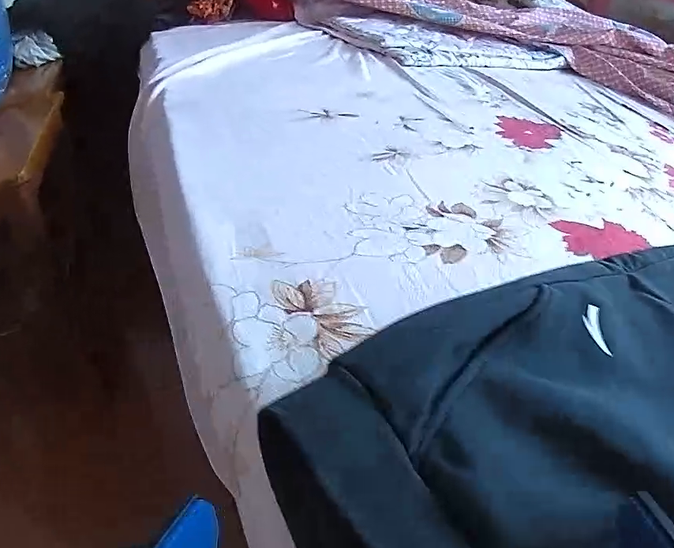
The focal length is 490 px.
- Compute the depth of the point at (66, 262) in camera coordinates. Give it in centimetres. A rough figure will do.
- Its depth is about 69 cm.
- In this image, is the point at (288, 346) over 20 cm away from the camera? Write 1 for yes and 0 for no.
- 1
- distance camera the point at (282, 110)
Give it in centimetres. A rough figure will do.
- 53 cm or so.
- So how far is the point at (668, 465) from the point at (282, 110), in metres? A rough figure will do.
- ~0.50 m
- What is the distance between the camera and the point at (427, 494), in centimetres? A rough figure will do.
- About 16 cm from the camera.
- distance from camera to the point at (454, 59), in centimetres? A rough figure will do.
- Maybe 81 cm.
